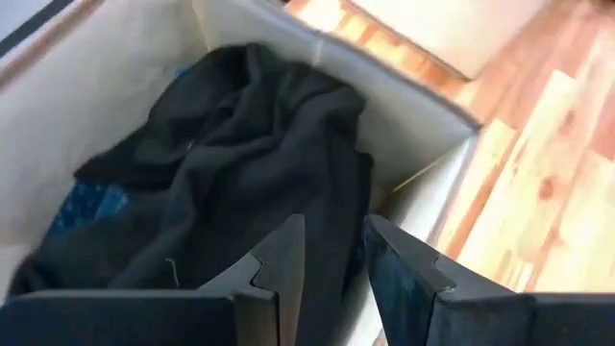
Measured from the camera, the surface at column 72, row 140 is 26.6 centimetres away.
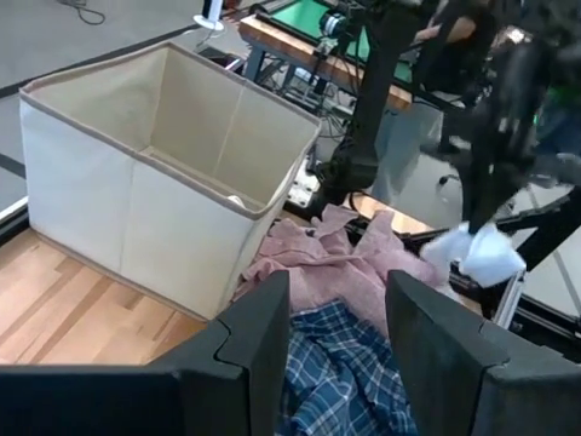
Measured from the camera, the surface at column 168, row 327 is 50.9 centimetres away.
